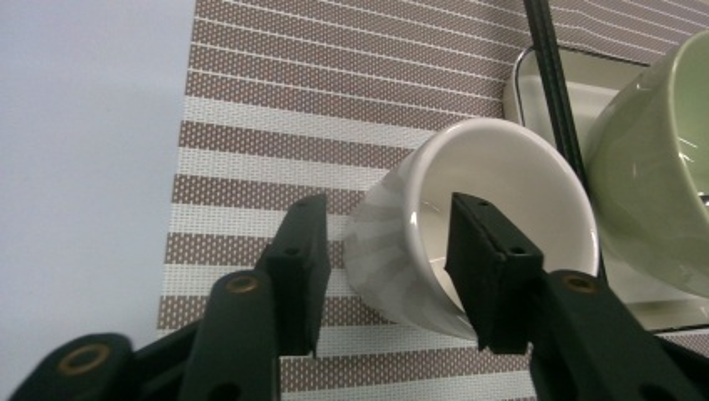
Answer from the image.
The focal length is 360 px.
[request] What's the camera depth reading for the point at [171, 353], in centimetres?
[reply] 6.4 cm
[request] The cup located at [510, 167] is how far from the point at [239, 194], in centimetres?
[reply] 10.0 cm
[request] Does the cup located at [510, 167] sit beyond the 20 cm mark from the camera?
[reply] no
[request] Between the point at [198, 24] and the point at [296, 106], how far is it, in centimetres?
[reply] 5.5 cm
